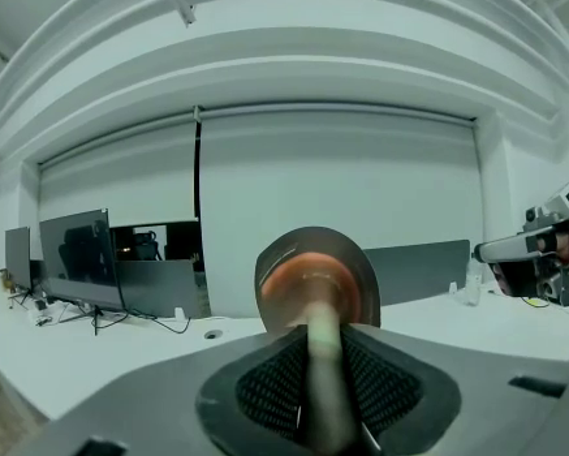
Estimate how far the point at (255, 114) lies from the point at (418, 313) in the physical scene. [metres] That's roughly 1.236 m.
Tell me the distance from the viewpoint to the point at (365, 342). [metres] Roughly 0.084 m.
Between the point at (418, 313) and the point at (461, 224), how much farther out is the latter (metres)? 0.313 m.
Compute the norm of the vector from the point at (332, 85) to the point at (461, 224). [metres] 1.109 m or so.
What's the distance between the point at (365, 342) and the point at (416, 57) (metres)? roughly 1.334 m
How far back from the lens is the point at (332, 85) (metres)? Looks like 0.833 m.
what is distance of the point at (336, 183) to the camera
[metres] The camera is 0.979 m from the point at (336, 183).
